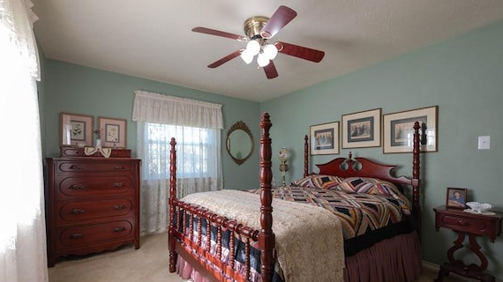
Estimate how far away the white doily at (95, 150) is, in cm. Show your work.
Edge pixels: (84, 150), (111, 153)
Actual size ≈ 35.0 cm
Size in pixels = √((111 − 84)² + (153 − 150)²) = 27 px
Focal length ≈ 220 px
Distance from the camera = focal length × actual size ÷ size in pixels = 220 × 35.0 ÷ 27 = 285.2 cm
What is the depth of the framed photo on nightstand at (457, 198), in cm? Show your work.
Edge pixels: (456, 187), (456, 208)
Actual size ≈ 21.3 cm
Size in pixels = 208 − 187 = 21 px
Distance from the camera = focal length × actual size ÷ size in pixels = 220 × 21.3 ÷ 21 = 223.1 cm
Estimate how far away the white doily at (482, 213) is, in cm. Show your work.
Edge pixels: (463, 210), (496, 213)
Actual size ≈ 29.5 cm
Size in pixels = √((496 − 463)² + (213 − 210)²) = 33 px
Distance from the camera = focal length × actual size ÷ size in pixels = 220 × 29.5 ÷ 33 = 196.7 cm
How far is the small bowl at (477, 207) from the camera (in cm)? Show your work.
Edge pixels: (465, 204), (492, 208)
Actual size ≈ 24.5 cm
Size in pixels = √((492 − 465)² + (208 − 204)²) = 27 px
Distance from the camera = focal length × actual size ÷ size in pixels = 220 × 24.5 ÷ 27 = 199.6 cm
